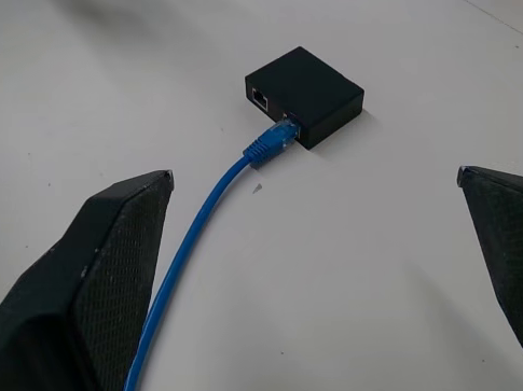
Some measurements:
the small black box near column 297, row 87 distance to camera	9.5 inches
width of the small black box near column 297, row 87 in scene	2.3 inches
